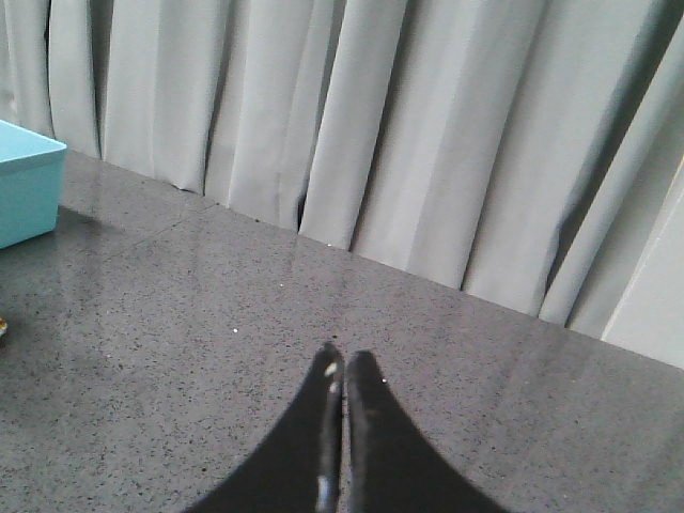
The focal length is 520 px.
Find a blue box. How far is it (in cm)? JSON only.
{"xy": [32, 159], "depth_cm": 53.9}
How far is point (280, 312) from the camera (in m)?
0.57
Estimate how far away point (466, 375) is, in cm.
54.7
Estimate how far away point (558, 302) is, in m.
0.69
